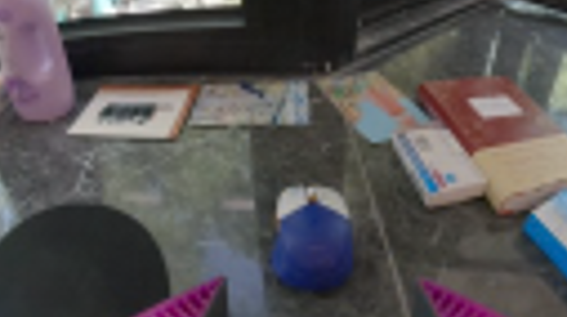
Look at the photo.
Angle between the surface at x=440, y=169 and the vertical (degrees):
88°
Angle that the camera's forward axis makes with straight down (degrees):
49°
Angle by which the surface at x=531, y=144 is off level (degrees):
1°
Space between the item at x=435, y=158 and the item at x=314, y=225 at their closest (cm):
8.1cm
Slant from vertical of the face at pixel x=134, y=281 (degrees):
90°
